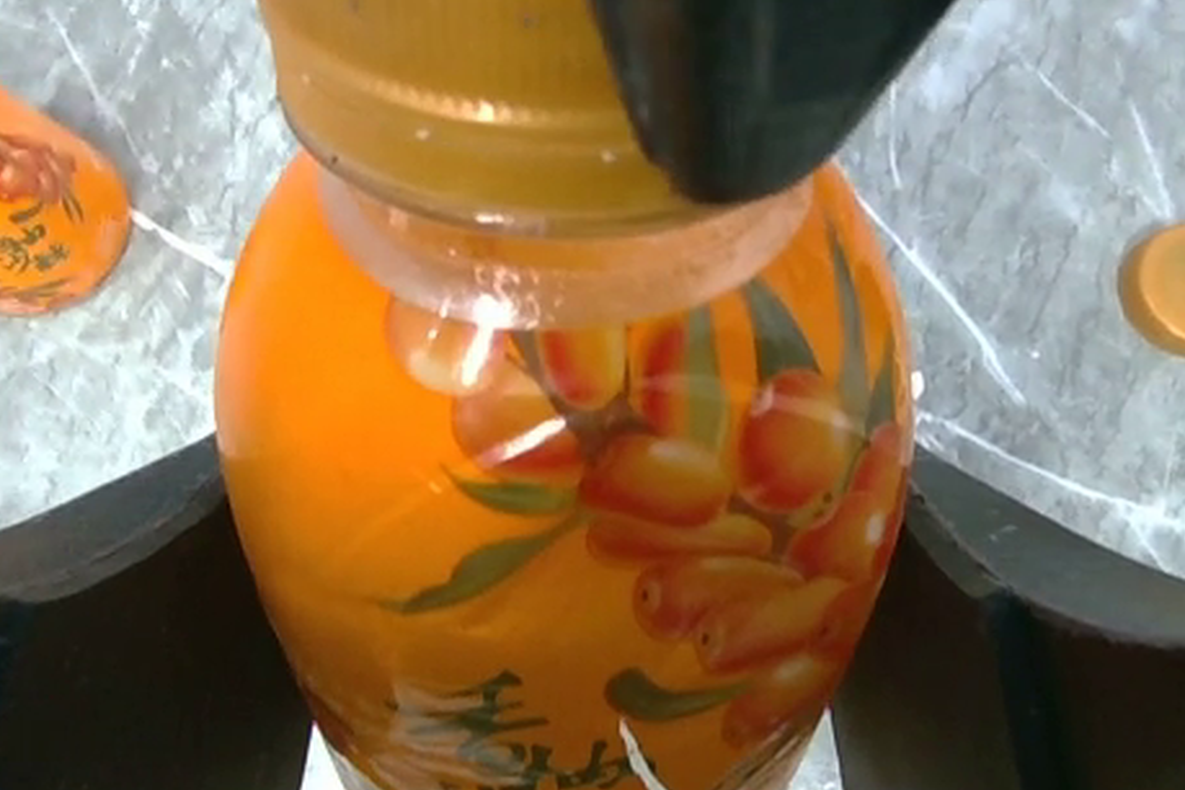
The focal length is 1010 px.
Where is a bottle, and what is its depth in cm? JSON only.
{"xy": [566, 427], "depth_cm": 6.6}
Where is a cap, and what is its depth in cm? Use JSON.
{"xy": [440, 60], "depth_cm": 5.1}
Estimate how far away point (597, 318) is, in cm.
6.4
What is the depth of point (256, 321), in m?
0.078
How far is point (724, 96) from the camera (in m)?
0.045
